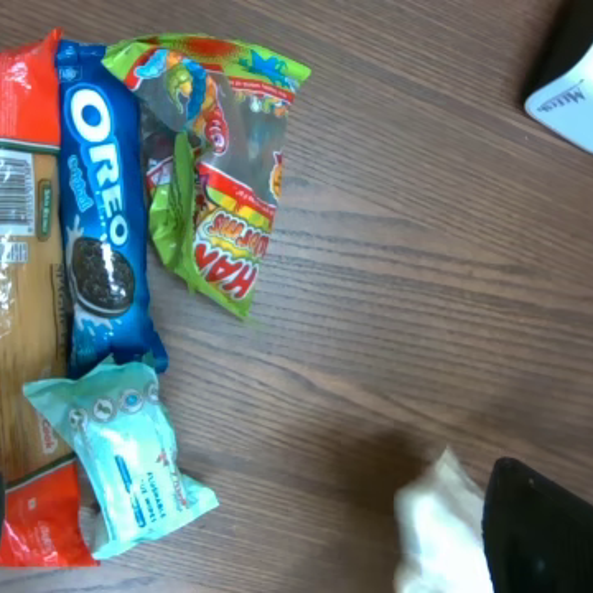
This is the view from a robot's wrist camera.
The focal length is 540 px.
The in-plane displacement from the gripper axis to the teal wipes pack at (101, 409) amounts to 7 cm to the left and 11 cm down.
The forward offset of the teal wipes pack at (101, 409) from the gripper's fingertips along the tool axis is 17 cm.
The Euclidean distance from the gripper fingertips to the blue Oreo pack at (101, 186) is 24 cm.
